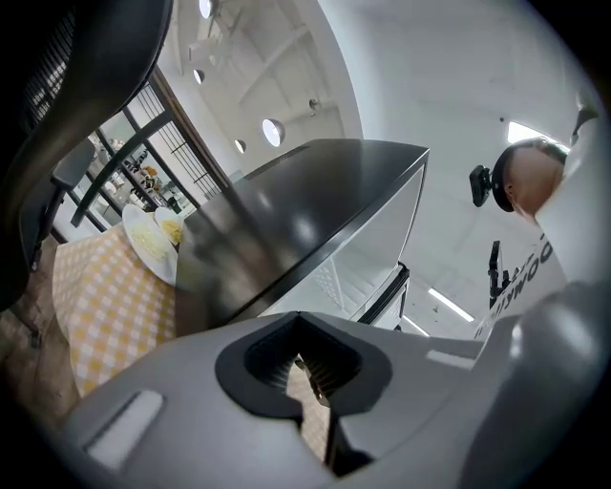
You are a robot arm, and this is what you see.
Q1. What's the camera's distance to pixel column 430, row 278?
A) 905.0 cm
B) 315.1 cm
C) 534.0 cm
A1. B)

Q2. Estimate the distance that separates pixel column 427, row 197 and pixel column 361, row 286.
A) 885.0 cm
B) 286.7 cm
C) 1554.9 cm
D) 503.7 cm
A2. B)

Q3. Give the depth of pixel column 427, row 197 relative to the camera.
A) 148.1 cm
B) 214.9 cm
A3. B)

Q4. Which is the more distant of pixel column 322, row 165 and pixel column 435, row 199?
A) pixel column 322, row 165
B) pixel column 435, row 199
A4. B)

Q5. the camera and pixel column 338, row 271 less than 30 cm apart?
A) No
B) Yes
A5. A)

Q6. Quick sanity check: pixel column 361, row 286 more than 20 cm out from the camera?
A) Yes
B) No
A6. A)

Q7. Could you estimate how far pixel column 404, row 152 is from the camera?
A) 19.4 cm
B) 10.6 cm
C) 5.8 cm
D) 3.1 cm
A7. A)

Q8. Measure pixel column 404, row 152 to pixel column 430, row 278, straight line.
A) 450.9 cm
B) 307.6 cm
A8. A)

